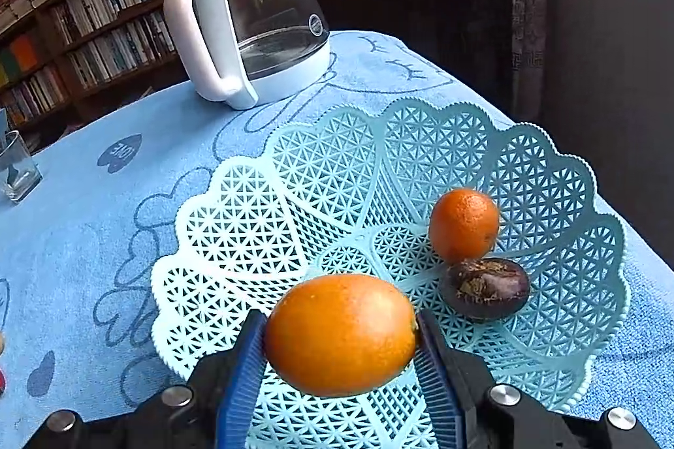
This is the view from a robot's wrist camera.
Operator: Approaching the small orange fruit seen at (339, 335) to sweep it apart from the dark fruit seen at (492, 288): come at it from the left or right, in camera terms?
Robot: right
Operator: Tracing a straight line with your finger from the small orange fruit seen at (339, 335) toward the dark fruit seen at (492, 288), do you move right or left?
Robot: right
